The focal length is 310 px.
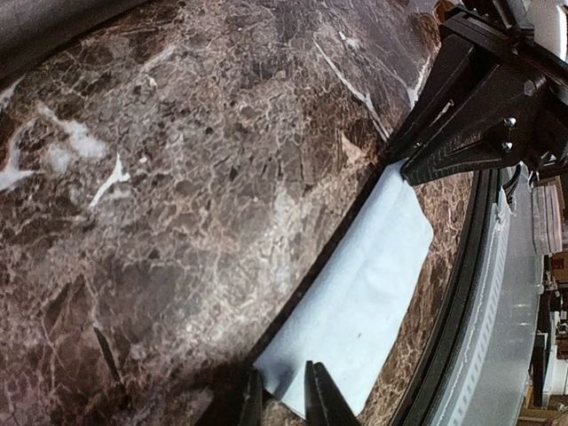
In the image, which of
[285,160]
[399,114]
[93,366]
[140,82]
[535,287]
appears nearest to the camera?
[93,366]

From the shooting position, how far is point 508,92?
0.103 meters

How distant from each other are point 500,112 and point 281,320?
13.5 cm

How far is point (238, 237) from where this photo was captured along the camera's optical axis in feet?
0.335

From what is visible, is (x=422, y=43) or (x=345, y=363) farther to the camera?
(x=422, y=43)

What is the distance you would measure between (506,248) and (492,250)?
7.6 cm

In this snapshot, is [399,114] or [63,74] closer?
[63,74]

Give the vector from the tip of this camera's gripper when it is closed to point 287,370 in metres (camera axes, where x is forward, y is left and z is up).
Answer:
(0.008, -0.001, -0.002)

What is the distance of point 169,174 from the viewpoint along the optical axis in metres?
0.091

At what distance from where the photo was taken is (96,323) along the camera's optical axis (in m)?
0.071

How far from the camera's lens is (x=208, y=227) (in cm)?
9.6

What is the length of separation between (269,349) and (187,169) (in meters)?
0.067

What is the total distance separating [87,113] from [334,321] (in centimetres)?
11.8

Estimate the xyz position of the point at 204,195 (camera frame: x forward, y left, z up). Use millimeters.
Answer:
(97, 23, 6)

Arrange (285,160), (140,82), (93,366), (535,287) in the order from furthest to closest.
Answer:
1. (535,287)
2. (285,160)
3. (140,82)
4. (93,366)

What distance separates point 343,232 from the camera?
0.132 meters

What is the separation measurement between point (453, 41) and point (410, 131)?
0.196 feet

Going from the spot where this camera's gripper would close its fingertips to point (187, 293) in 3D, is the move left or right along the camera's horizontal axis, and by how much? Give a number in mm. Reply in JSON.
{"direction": "left", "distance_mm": 30}

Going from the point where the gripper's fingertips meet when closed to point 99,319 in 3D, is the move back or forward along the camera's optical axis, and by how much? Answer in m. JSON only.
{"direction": "back", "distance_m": 0.020}

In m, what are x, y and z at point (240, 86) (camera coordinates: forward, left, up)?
(0.112, 0.014, 0.050)

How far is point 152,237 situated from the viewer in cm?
8.5

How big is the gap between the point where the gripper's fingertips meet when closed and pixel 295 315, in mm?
24

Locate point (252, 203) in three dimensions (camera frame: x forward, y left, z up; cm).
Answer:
(10.7, 0.8, 0.4)

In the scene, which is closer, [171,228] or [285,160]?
[171,228]

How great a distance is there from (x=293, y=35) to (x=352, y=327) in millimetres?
142

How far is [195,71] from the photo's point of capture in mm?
101

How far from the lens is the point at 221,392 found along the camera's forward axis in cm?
8.9
